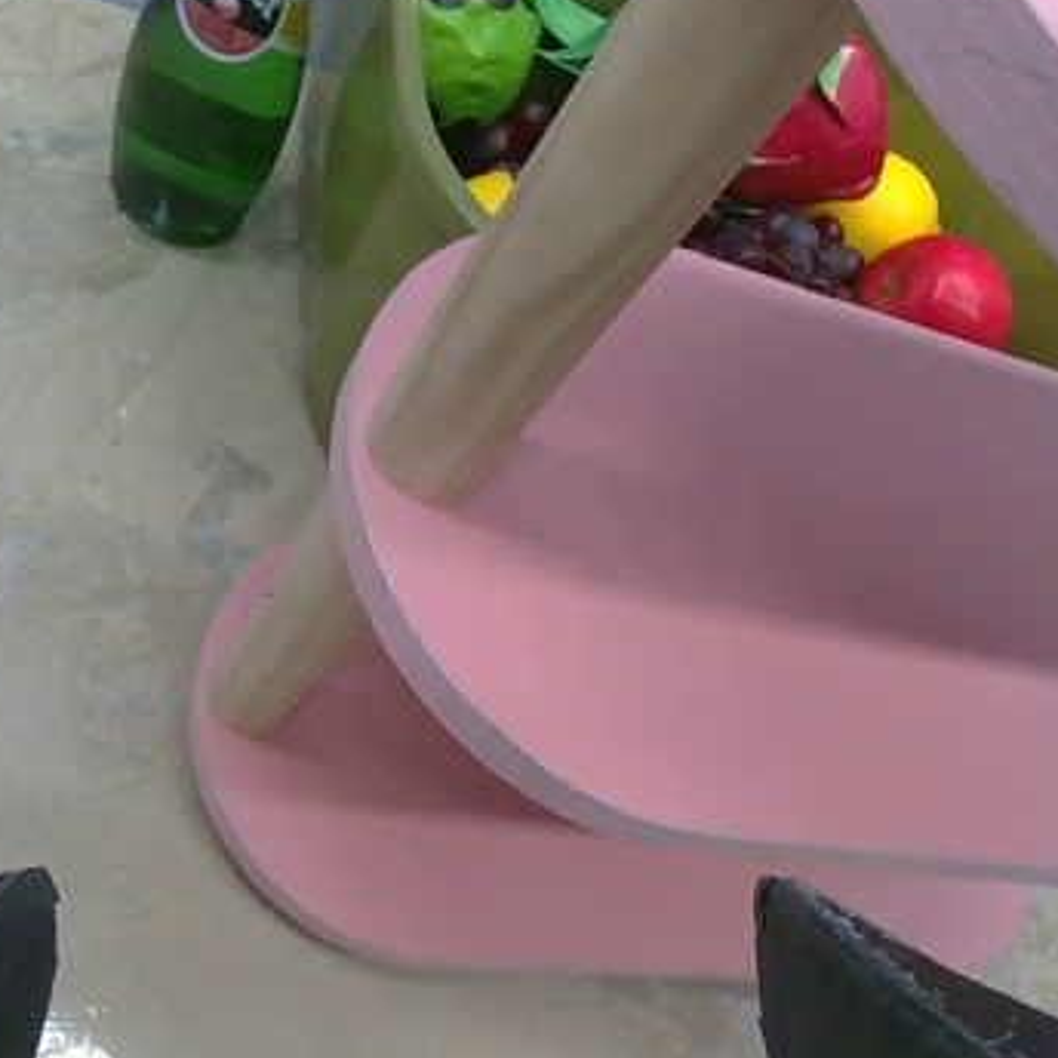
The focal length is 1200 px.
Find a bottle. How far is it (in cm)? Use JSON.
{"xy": [204, 93], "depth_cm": 45.2}
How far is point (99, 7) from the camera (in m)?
0.551
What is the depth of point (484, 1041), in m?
0.441
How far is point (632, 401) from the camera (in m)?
0.315
